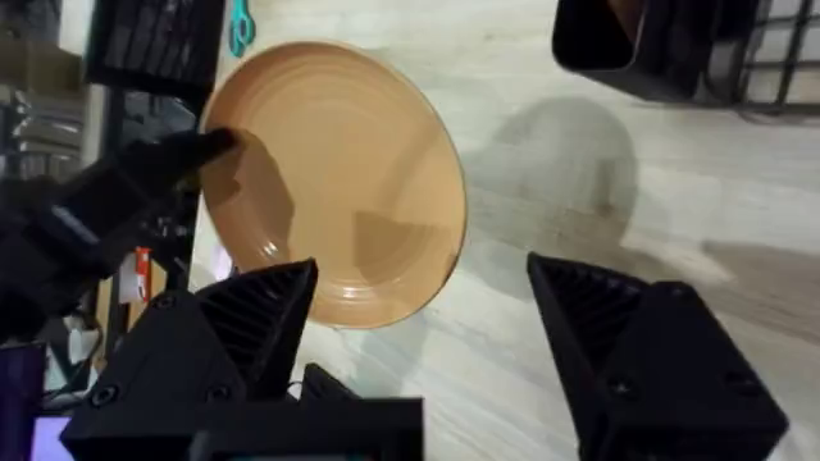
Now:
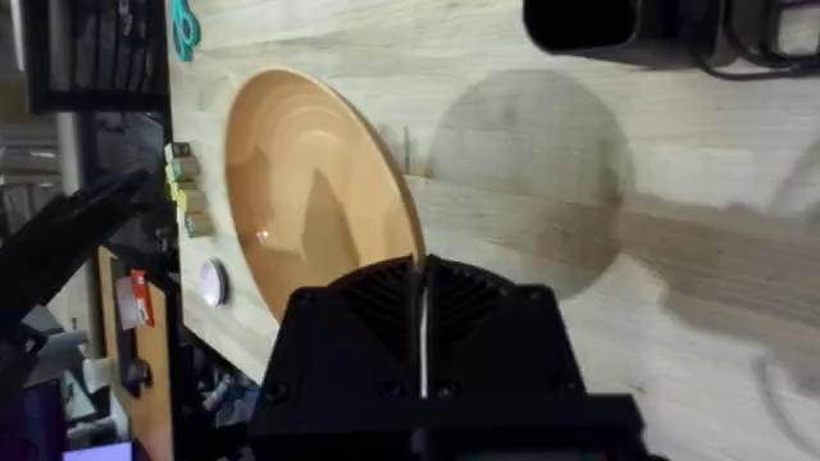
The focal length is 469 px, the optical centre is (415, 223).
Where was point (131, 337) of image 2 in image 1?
[125, 311]
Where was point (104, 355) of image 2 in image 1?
[92, 327]
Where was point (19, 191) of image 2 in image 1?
[38, 159]
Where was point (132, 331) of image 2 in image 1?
[127, 305]
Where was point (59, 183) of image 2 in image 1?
[77, 156]
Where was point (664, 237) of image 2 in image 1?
[642, 244]
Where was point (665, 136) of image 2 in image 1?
[652, 160]
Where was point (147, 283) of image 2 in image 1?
[151, 261]
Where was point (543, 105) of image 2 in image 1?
[556, 126]
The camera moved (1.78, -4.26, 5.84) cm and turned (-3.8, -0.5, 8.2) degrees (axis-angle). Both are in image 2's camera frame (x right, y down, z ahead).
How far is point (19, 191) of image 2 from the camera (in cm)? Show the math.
Same point in image 1: (38, 159)
Lens distortion: small
Corrected for the turn = (38, 159) rotated by (3.8, 0.5, -8.2) degrees = (34, 182)
Parallax in x = 34 - 19 = 15 px
Pixels from centre = 34 - 415 = -381 px
Depth = (focal length × move right - pixels from centre × move ahead) / parallax = (469 × 1.78 - (-381) × 5.84) / 15 = (834.82 - (-2225.04)) / 15 = 3059.86 / 15 = 204.0 cm
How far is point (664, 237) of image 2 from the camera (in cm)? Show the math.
Same point in image 1: (642, 244)
Lens distortion: small
Corrected for the turn = (642, 244) rotated by (3.8, 0.5, -8.2) degrees = (646, 180)
Parallax in y = 180 - 237 = -57 px
Pixels from centre = 180 - 223 = -43 px
Depth = (focal length × move down - pixels from centre × move ahead) / parallax = (469 × (-4.26) - (-43) × 5.84) / (-57) = (-1997.94 - (-251.12)) / (-57) = -1746.82 / (-57) = 30.6 cm
